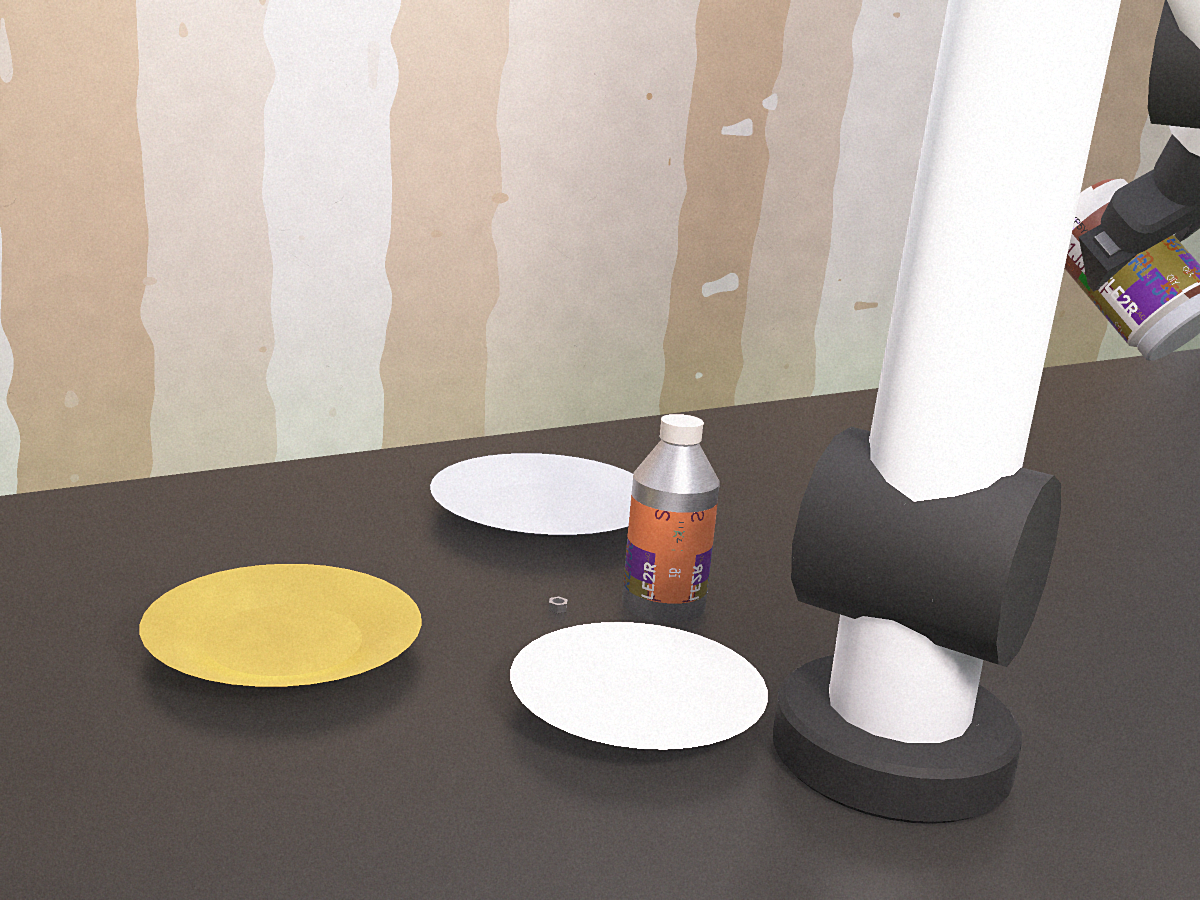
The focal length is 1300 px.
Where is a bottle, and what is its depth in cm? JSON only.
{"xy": [671, 526], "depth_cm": 91.3}
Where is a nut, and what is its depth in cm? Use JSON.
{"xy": [558, 605], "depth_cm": 93.4}
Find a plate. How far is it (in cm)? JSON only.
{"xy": [537, 493], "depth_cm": 115.4}
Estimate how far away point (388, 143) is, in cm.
129.6
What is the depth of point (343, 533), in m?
1.04
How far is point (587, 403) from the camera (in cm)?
153.3
